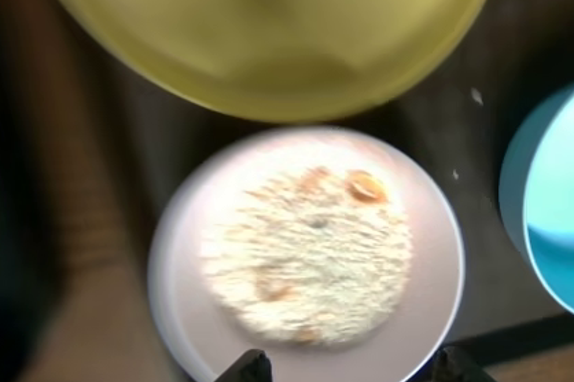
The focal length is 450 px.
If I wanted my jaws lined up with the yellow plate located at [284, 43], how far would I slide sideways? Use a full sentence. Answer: Laterally, the yellow plate located at [284, 43] lies away from the gripper tips by 27 mm to the left.
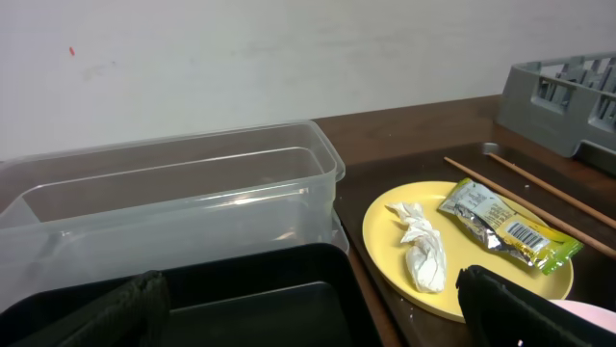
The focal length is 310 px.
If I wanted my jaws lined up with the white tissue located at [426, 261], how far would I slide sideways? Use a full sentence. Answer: Laterally, the white tissue located at [426, 261] lies away from the gripper tips by 101 mm to the right.
